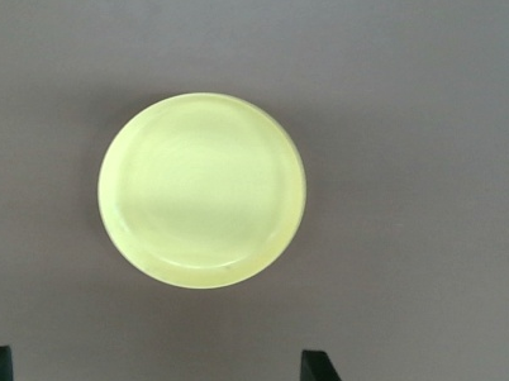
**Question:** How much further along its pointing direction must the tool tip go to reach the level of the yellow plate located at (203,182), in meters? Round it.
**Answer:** Looks like 0.29m.

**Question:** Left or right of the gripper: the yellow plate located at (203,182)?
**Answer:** Easy: right.

